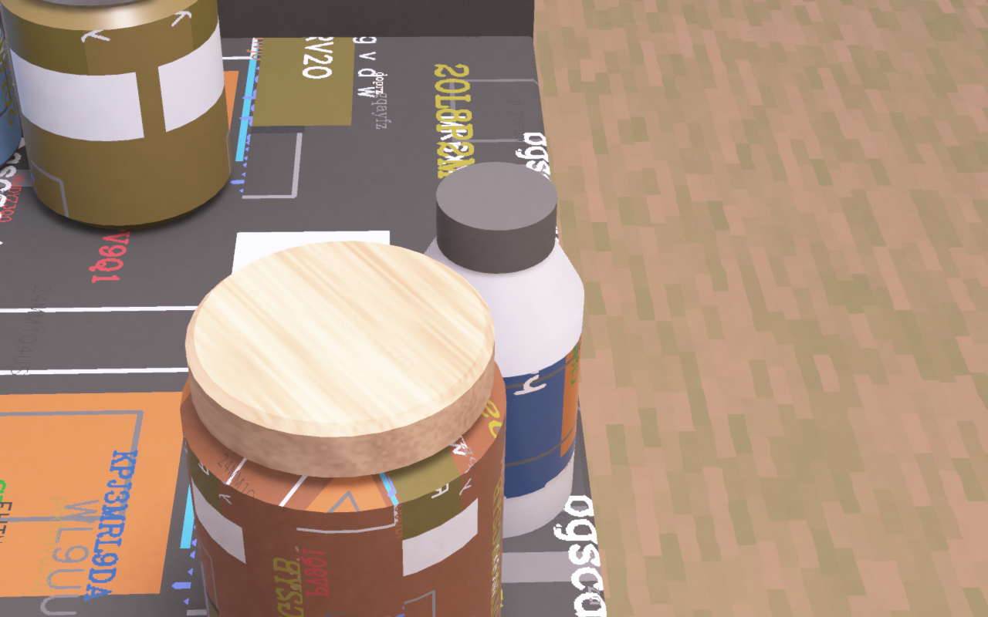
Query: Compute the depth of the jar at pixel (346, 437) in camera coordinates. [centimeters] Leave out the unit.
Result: 32.6
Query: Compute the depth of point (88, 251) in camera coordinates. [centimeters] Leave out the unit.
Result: 55.2
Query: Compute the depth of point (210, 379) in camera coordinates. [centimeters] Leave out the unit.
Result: 33.6
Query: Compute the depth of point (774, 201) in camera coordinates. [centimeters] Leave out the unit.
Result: 194.0
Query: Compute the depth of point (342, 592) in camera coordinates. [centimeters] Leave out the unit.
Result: 34.9
